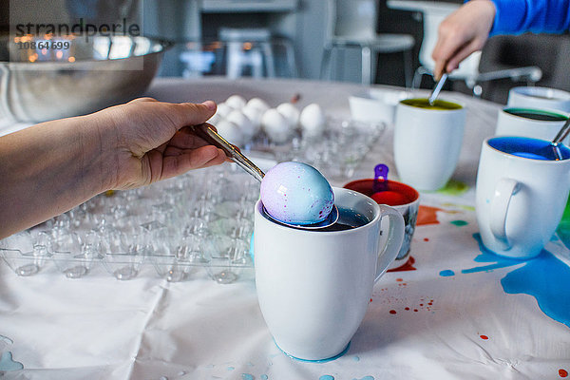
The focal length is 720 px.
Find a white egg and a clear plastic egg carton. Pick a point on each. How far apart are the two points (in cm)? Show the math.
White egg: pixel (275, 126), depth ≈ 98.6 cm
Clear plastic egg carton: pixel (326, 146), depth ≈ 96.0 cm
Gap across the image ≈ 7.3 cm
Depth gap = 98.6 - 96.0 = 2.6 cm
Distance = √(gap across the image² + depth gap²) = √(7.3² + 2.6²) = 7.7 cm
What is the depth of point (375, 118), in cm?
108.5
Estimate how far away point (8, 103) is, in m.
0.88
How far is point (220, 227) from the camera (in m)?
0.73
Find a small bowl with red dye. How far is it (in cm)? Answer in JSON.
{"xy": [396, 201], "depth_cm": 68.3}
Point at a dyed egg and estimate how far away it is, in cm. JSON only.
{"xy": [296, 194], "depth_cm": 55.0}
